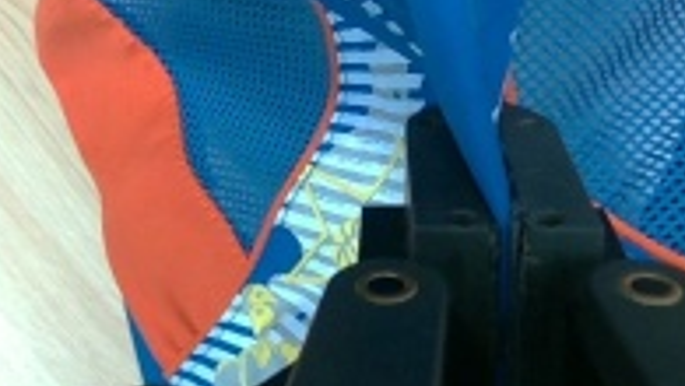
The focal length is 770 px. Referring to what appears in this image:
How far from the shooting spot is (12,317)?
0.226 metres

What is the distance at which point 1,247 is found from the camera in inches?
8.90

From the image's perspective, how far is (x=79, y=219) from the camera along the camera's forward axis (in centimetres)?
22.4

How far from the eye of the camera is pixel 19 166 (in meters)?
0.226

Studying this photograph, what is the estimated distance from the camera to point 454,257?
79 mm

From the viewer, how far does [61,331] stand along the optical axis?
0.738 feet

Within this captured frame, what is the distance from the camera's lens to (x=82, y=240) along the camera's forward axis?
224 mm

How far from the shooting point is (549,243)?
7.8cm
